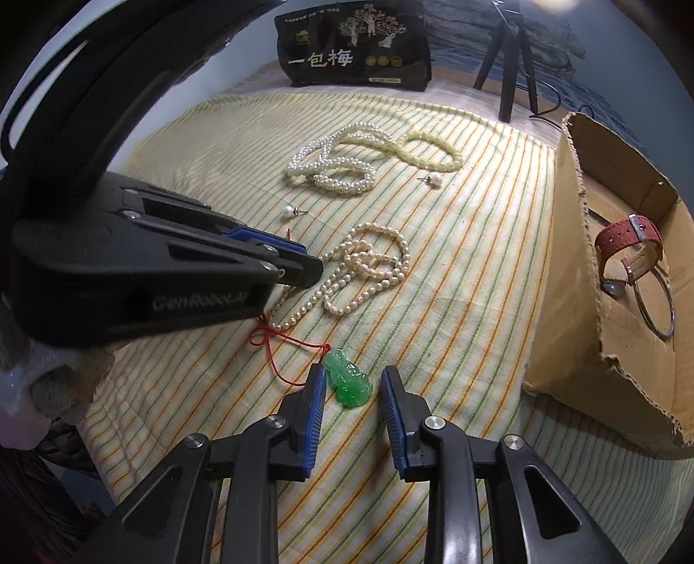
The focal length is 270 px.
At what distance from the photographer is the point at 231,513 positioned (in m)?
0.041

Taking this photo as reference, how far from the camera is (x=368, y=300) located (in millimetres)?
140

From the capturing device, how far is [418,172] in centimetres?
18.4

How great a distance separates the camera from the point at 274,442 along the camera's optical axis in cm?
7.1

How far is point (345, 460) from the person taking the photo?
0.348 ft

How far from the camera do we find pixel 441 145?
0.201 meters

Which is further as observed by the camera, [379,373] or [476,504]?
[379,373]

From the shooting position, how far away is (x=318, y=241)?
16.3 centimetres

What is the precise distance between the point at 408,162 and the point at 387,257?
0.331 ft

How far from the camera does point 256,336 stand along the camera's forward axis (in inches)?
5.45

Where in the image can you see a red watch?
(629, 243)

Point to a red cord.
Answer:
(295, 340)

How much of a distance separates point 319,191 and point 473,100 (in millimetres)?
289

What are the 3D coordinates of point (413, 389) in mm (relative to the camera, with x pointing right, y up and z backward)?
(30, -41, -117)

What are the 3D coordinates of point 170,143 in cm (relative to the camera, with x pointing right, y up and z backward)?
(-27.9, 24.6, -29.2)

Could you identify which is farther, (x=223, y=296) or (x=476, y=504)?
(x=223, y=296)

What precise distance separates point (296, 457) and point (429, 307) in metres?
0.097

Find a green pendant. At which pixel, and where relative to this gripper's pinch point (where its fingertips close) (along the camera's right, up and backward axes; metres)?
(347,379), offset (-0.002, -0.001, 0.006)

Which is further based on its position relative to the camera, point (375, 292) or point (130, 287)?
point (375, 292)

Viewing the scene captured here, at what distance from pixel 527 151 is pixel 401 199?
16.8 cm
